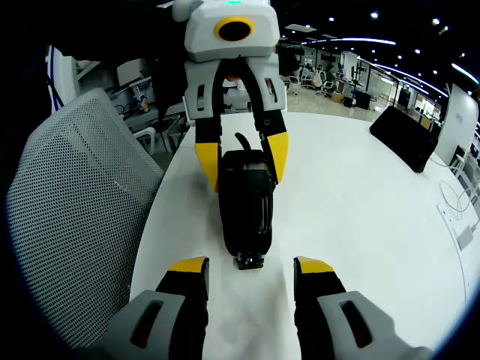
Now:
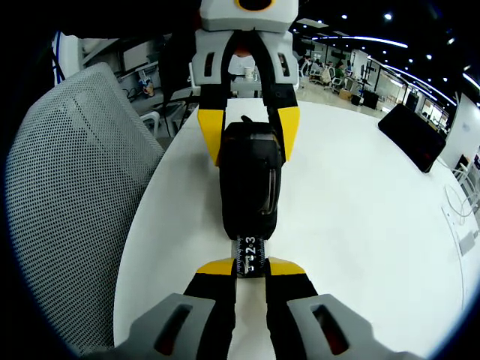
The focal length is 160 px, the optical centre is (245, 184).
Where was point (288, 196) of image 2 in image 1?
[283, 210]
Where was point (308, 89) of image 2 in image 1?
[301, 95]
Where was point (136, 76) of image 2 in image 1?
[131, 91]
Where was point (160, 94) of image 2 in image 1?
[155, 110]
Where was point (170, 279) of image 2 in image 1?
hidden
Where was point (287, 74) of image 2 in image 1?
[275, 100]
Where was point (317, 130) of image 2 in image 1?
[309, 141]
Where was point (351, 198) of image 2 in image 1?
[344, 206]
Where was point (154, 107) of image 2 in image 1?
[149, 122]
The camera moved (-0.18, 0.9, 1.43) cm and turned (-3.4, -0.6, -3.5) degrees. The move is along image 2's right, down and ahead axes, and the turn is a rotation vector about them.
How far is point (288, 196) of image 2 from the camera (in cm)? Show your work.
Match in image 1: (283, 210)
Lens distortion: small
With the camera's turn undone = (283, 210) rotated by (3.4, 0.6, 3.5) degrees = (283, 203)
Parallax in y = 203 - 196 = 7 px, too small to triangulate
Depth by eye ~ 17.5 cm
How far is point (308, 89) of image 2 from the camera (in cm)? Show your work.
Match in image 1: (301, 95)
Lens distortion: too large to triangulate
Depth by eye ~ 341.4 cm
